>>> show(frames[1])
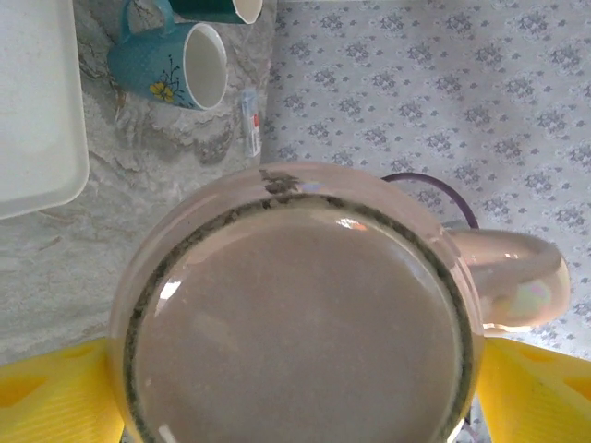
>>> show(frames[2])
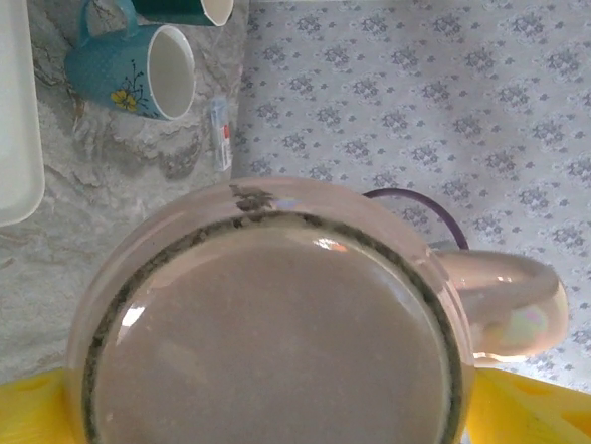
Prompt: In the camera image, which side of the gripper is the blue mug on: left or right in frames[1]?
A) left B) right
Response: A)

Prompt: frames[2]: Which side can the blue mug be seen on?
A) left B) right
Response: A)

